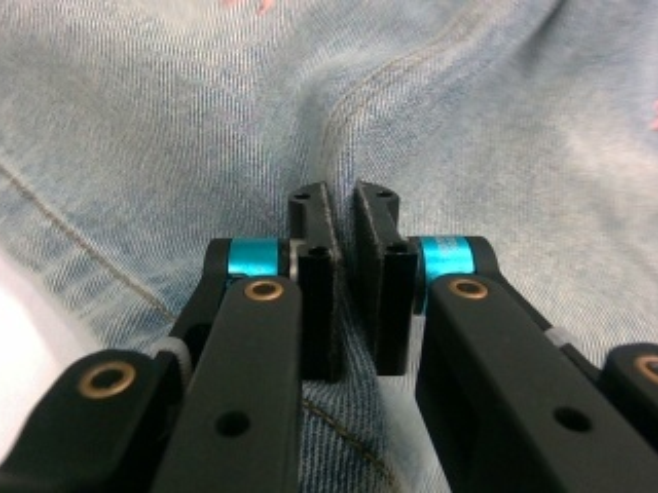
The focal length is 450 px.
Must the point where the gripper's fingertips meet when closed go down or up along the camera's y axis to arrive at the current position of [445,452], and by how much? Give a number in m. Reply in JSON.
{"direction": "down", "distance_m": 0.025}

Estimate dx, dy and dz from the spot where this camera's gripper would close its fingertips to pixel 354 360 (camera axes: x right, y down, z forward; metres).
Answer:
(0.003, 0.016, -0.016)

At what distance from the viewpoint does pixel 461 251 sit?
9.1cm

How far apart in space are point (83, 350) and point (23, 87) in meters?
0.09

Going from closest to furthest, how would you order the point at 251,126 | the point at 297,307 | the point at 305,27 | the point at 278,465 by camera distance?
the point at 278,465
the point at 297,307
the point at 251,126
the point at 305,27

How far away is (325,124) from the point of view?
0.12 metres

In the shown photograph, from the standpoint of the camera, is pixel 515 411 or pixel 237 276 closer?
pixel 515 411

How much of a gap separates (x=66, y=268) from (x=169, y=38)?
77 millimetres

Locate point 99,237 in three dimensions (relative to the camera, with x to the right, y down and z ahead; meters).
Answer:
(-0.058, -0.002, 0.109)

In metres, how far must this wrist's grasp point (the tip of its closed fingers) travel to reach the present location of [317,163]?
0.03

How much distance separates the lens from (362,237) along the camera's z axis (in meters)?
0.10

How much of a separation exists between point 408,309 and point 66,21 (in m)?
0.13

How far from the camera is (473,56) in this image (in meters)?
0.15

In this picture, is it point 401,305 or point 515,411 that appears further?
point 401,305

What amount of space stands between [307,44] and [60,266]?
0.10 m

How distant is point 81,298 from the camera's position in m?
0.10

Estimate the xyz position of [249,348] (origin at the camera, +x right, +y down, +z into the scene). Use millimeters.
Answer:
(-11, 14, 62)

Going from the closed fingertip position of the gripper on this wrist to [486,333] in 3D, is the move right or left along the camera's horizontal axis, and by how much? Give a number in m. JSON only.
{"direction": "right", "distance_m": 0.020}

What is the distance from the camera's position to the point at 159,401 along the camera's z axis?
56 mm

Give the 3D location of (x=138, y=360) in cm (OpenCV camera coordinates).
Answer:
(-2.6, 1.5, 5.9)

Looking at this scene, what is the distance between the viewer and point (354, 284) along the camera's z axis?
10.3 cm

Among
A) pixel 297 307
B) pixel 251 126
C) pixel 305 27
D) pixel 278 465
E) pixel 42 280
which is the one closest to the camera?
pixel 278 465

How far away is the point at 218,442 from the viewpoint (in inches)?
1.89

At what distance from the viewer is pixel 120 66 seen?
0.13 m

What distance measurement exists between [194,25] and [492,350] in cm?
13.5

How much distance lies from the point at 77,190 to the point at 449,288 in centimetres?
10.0

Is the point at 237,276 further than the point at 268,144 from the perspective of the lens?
No
